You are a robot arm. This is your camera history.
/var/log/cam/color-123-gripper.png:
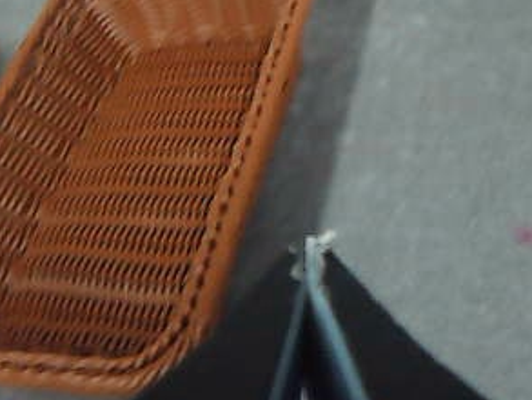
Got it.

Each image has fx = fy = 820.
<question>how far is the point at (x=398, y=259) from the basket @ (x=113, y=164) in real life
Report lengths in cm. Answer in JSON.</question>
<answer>{"result_cm": 19.7}</answer>
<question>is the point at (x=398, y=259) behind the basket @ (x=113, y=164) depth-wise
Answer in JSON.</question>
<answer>{"result": false}</answer>
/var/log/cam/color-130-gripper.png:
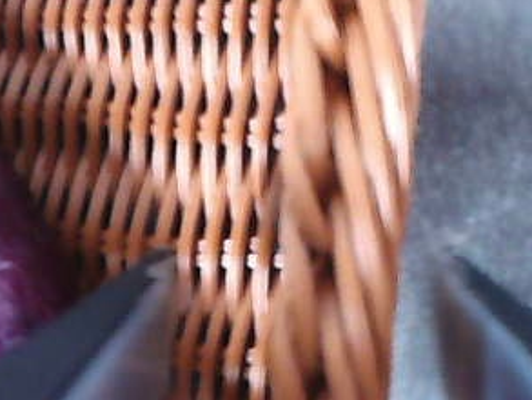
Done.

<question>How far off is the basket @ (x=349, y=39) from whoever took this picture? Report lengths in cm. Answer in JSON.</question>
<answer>{"result_cm": 8.9}</answer>
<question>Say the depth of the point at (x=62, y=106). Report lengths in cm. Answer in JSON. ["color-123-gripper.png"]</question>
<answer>{"result_cm": 53.3}</answer>
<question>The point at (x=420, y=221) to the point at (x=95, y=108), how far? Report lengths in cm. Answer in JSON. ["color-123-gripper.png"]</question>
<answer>{"result_cm": 24.5}</answer>
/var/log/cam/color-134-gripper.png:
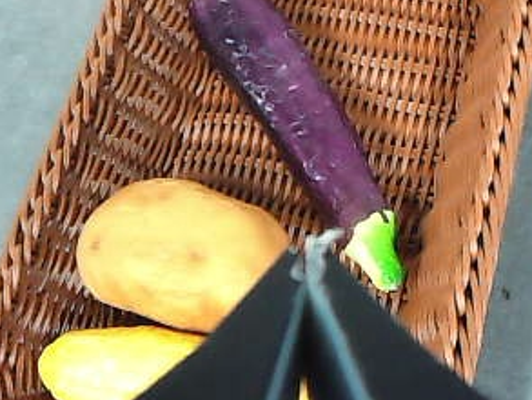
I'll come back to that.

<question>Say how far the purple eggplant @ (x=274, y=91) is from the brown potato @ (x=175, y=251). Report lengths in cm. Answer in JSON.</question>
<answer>{"result_cm": 8.5}</answer>
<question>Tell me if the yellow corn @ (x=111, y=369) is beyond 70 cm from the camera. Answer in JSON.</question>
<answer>{"result": false}</answer>
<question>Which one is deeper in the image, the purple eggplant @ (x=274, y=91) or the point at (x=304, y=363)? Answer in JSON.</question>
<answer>{"result": "purple eggplant @ (x=274, y=91)"}</answer>
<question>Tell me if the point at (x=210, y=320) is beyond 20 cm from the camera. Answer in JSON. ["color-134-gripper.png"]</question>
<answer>{"result": true}</answer>
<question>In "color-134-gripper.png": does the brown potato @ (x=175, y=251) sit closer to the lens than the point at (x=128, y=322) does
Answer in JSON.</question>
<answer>{"result": true}</answer>
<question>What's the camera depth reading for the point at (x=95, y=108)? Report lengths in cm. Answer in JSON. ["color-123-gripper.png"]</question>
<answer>{"result_cm": 55.2}</answer>
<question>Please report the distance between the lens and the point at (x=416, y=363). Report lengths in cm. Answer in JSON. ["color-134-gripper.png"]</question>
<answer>{"result_cm": 9.3}</answer>
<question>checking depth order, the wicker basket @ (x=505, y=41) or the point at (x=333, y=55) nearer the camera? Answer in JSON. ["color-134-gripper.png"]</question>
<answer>{"result": "wicker basket @ (x=505, y=41)"}</answer>
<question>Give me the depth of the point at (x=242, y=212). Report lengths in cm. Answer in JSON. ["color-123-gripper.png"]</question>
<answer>{"result_cm": 39.9}</answer>
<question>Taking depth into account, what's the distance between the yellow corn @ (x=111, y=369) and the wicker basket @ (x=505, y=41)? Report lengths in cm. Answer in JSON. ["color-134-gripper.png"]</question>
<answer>{"result_cm": 20.3}</answer>
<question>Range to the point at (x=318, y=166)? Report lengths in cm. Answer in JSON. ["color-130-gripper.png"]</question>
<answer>{"result_cm": 9.0}</answer>
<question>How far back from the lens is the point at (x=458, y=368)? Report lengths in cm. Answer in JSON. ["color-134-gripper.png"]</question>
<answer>{"result_cm": 29.2}</answer>
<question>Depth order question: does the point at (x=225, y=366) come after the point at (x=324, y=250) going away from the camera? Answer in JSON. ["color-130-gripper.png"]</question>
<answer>{"result": true}</answer>
